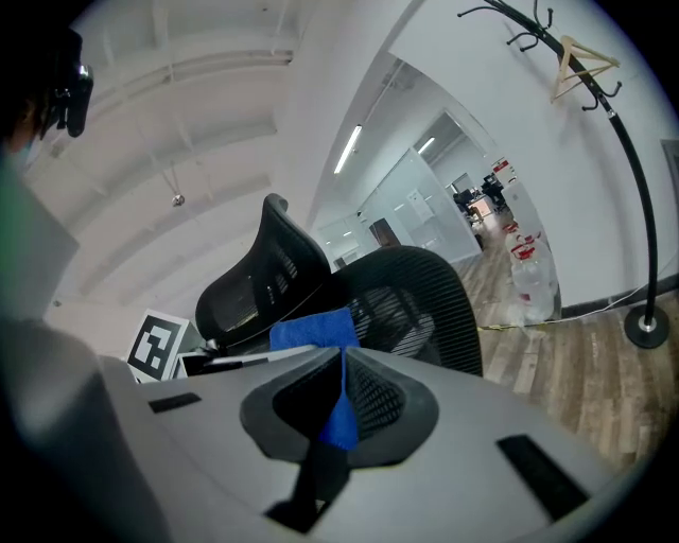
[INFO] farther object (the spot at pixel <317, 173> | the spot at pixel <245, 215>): The spot at pixel <245, 215>.
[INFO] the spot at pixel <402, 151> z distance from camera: 2.6 m.
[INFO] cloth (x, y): <310, 329>
